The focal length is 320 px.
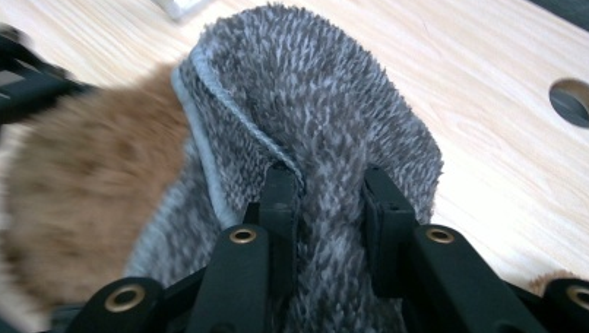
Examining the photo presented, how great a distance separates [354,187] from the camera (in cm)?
8.9

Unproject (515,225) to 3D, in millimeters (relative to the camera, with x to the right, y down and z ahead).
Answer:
(156, 42, 222)

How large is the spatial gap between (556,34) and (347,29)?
19.8cm

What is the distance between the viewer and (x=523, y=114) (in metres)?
0.258

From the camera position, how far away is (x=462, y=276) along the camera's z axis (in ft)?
0.193

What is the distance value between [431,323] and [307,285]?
32 millimetres

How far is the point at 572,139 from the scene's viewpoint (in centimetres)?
25.1

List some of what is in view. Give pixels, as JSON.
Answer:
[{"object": "grey cloth", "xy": [316, 114]}]

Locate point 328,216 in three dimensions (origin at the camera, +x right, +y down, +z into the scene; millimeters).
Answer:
(9, 14, 85)

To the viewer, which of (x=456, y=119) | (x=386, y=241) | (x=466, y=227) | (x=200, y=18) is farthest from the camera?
(x=200, y=18)

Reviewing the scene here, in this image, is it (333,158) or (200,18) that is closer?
(333,158)

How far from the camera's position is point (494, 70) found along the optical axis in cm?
27.4

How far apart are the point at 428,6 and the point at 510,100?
0.116m

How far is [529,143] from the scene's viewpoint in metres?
0.248

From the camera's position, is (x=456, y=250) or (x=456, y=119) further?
(x=456, y=119)

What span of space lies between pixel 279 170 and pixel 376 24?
0.244 meters

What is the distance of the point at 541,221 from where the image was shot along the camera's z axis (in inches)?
8.84

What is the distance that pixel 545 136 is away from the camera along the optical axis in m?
0.251
